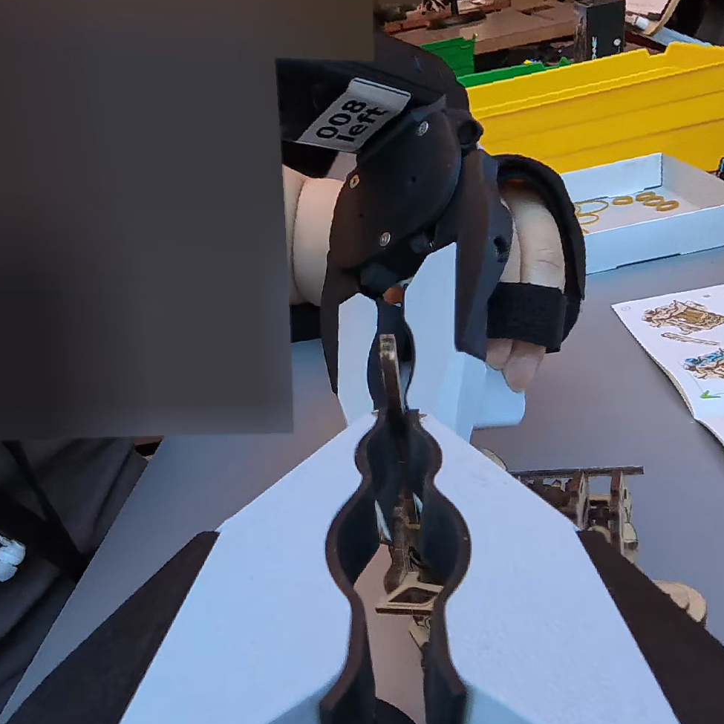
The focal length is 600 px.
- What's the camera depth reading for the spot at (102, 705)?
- 0.065 meters
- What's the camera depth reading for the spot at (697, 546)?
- 0.243 meters
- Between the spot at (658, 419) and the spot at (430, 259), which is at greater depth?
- The spot at (658, 419)
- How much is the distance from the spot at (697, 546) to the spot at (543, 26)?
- 1.936 meters
